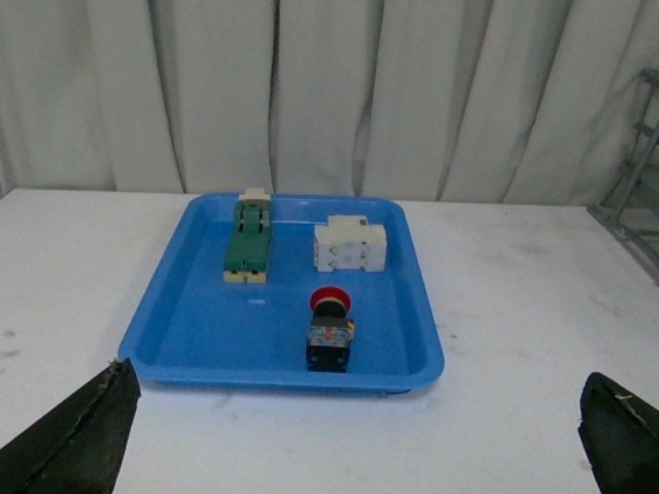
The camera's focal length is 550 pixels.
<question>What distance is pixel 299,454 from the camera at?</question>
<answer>About 397 mm from the camera.</answer>
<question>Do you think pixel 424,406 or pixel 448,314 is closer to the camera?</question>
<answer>Closer: pixel 424,406</answer>
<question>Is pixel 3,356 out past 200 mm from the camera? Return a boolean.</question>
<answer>True</answer>
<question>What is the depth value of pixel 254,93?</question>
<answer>Its depth is about 667 mm.</answer>
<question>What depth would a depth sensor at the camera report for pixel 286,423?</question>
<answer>The camera is 421 mm from pixel 286,423.</answer>
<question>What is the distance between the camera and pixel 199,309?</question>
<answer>Pixel 199,309 sits about 535 mm away.</answer>
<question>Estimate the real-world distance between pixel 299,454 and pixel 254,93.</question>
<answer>Just about 438 mm.</answer>
